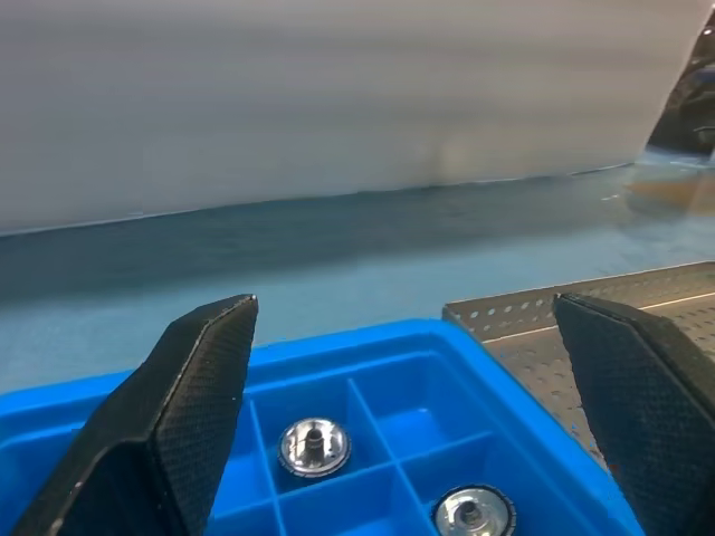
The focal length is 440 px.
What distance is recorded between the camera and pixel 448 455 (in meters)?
0.19

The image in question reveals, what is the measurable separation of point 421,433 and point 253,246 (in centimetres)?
30.3

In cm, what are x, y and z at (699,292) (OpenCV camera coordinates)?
(32.4, 2.2, 40.9)

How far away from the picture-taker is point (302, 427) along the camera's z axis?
0.678 ft

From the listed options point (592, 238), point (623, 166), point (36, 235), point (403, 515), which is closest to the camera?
point (403, 515)

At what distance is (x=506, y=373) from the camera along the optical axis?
0.697 feet

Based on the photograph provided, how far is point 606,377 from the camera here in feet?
0.27

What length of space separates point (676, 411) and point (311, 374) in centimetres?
18.0

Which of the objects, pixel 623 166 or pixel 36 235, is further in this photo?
pixel 623 166

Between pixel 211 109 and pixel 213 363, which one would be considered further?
pixel 211 109

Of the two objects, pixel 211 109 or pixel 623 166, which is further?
pixel 623 166

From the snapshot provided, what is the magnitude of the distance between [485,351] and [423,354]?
3.2 centimetres

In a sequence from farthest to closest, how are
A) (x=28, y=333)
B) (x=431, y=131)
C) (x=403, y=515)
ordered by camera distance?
(x=431, y=131) → (x=28, y=333) → (x=403, y=515)

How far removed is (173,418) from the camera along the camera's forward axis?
63 mm

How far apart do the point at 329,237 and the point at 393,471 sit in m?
0.34

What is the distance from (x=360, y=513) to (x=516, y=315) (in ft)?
0.70

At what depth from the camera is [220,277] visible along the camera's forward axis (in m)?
0.41

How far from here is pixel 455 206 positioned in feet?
2.03

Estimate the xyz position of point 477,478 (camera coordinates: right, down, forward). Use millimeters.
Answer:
(55, 96, 198)

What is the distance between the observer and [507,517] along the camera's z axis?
0.17m

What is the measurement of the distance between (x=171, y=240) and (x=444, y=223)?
0.32 m

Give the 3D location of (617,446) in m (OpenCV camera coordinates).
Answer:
(0.047, 0.032, 0.078)

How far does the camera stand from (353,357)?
9.11 inches
